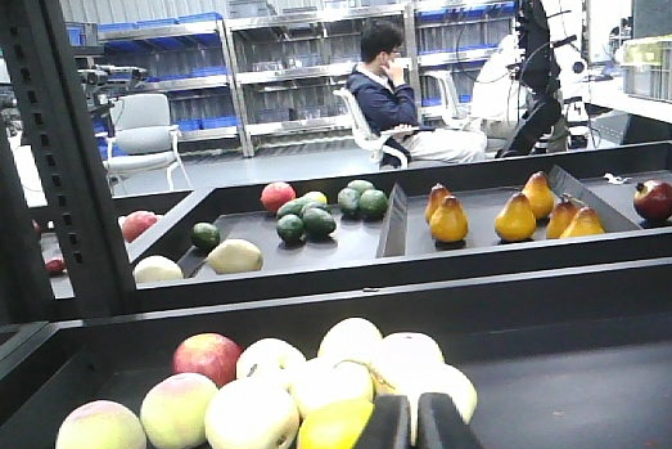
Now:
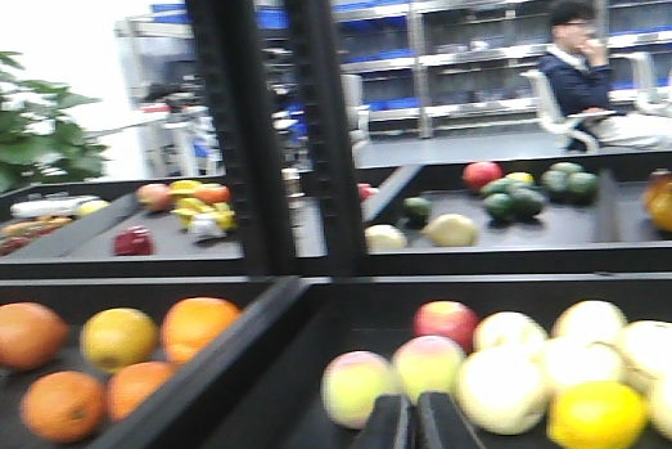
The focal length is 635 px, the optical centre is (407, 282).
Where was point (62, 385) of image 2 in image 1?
out of view
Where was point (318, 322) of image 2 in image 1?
[68, 370]
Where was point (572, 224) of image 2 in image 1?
[361, 240]
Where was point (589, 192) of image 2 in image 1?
[379, 208]
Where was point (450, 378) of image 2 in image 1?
[199, 417]
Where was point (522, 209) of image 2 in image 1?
[313, 228]
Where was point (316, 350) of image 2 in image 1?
[67, 401]
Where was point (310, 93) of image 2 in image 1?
[39, 121]
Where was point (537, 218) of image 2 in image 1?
[331, 236]
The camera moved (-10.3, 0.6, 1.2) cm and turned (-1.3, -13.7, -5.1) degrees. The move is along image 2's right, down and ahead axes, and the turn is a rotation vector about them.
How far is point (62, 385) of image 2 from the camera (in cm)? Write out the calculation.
Same point in image 1: out of view, so can't triangulate
Depth ≈ 66.4 cm
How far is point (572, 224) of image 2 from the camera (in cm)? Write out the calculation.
Same point in image 1: (361, 240)
Lens distortion: small
Without the rotation = (361, 240) rotated by (1.3, 13.7, 5.1) degrees = (518, 228)
Shift in x = 518 - 572 = -54 px
Pixels from centre = 518 - 407 = 111 px
Depth = (focal length * move right - pixels from centre * move ahead) / shift = (635 * (-10.3) - 111 * 1.2) / (-54) = (-6540.5 - 133.2) / (-54) = -6673.7 / (-54) = 123.6 cm
